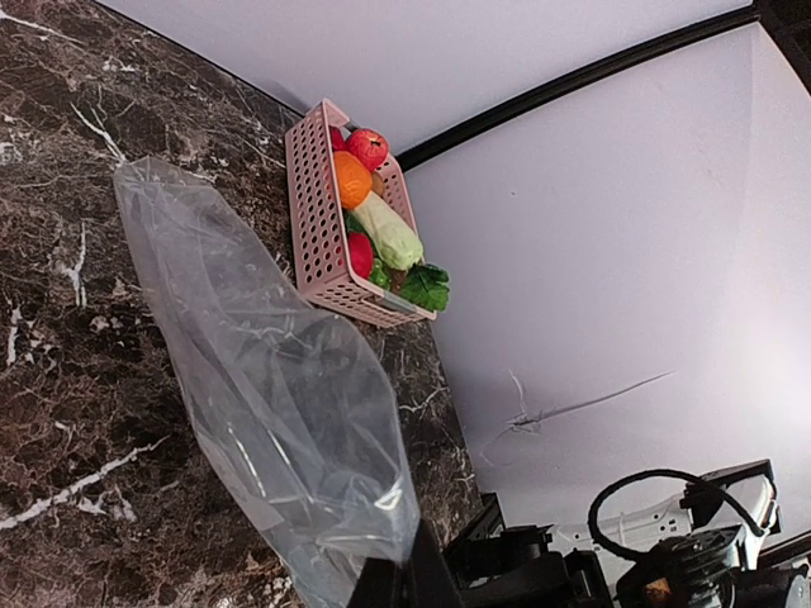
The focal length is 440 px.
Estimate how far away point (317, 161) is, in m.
0.520
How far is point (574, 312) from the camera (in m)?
0.757
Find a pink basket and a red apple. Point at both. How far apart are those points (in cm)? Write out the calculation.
Pink basket: at (327, 281), depth ≈ 46.5 cm
Red apple: at (368, 145), depth ≈ 58.8 cm
Difference in the image plane ≈ 20.5 cm
Depth difference = 58.8 - 46.5 = 12.3 cm
Distance = √(difference in the image plane² + depth difference²) = √(20.5² + 12.3²) = 23.9 cm
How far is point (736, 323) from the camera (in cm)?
61.1
